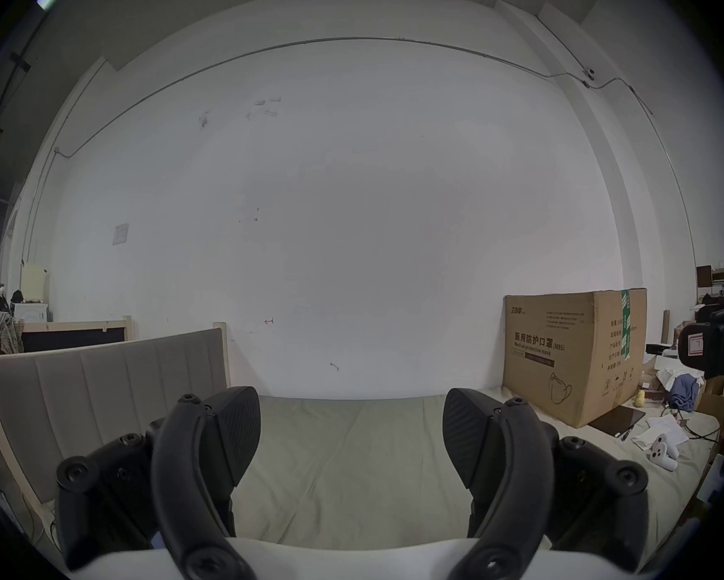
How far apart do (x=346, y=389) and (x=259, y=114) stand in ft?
5.93

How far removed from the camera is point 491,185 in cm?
117.9

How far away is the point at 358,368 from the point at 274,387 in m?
0.46

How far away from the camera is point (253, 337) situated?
3.742 ft

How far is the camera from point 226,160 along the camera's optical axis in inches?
47.07

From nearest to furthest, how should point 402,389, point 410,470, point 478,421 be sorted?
point 478,421 < point 410,470 < point 402,389

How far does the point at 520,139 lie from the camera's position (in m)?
1.19

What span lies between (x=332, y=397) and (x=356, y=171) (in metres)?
1.21

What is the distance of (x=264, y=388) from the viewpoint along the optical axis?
1.13 meters

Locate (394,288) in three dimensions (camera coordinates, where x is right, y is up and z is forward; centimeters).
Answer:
(16.0, 0.5, 115.6)

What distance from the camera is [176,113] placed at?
3.988ft

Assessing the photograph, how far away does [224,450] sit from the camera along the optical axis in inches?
2.57

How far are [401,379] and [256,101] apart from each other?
2045 mm

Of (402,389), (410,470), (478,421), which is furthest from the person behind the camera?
(402,389)

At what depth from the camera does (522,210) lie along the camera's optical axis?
1173mm

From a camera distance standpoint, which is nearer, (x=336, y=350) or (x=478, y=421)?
(x=478, y=421)

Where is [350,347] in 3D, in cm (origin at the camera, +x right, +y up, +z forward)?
(-5.4, -28.2, 114.1)

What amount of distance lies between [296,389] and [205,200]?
1.24 meters

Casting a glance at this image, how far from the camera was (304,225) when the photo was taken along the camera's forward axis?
3.841 feet

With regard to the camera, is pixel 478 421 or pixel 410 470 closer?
pixel 478 421

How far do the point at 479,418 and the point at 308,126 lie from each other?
1.59m

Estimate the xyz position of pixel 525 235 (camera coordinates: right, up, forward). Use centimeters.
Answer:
(97.2, 31.7, 116.7)
